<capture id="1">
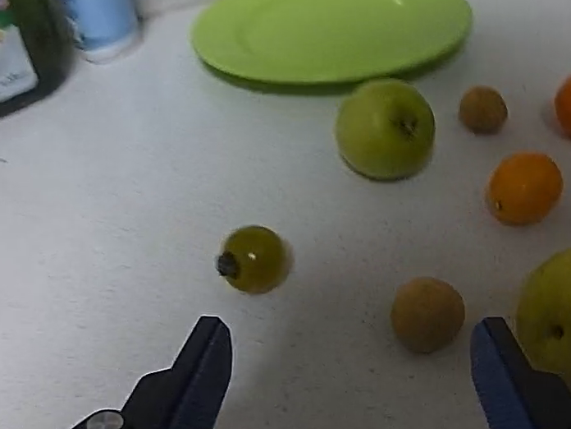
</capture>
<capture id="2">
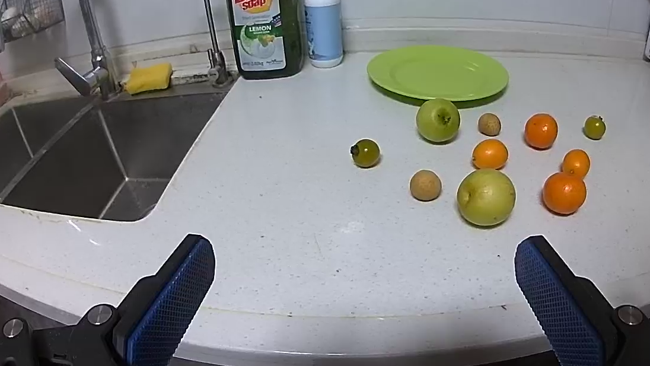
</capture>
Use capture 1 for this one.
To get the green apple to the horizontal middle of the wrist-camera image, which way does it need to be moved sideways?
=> left
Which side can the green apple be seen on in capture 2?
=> right
